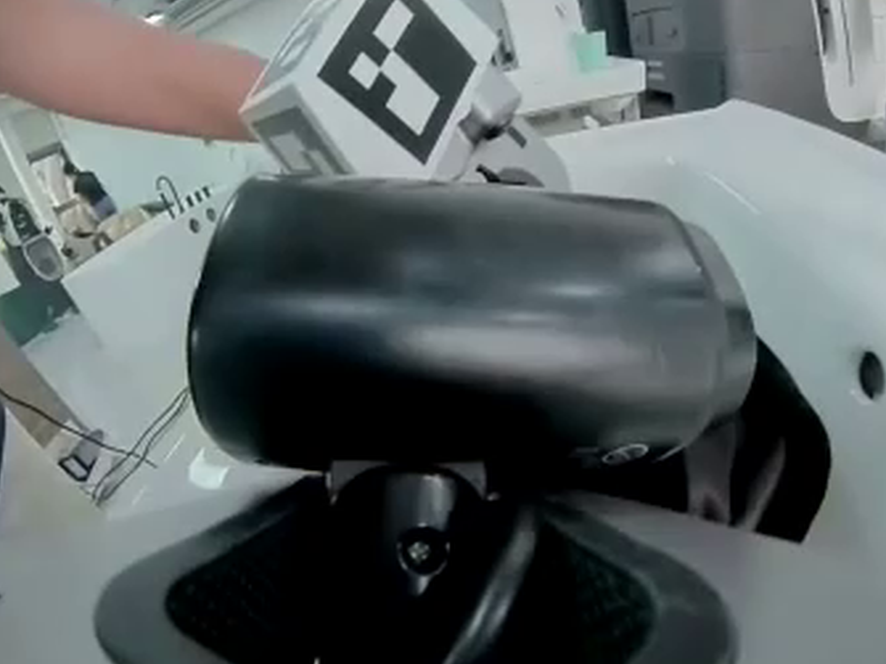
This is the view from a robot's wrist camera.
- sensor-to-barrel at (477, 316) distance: 0.080m
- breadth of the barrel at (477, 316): 0.065m
